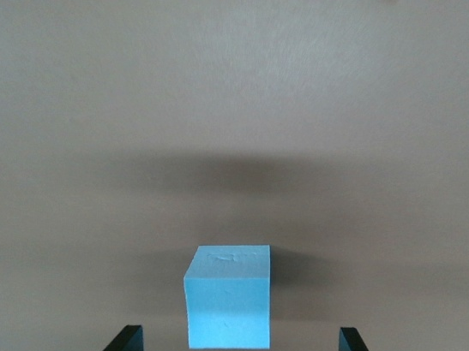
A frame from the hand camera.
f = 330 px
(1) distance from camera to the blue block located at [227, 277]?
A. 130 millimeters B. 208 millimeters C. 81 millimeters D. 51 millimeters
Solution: B. 208 millimeters
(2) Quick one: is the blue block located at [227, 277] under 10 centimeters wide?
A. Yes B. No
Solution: A. Yes
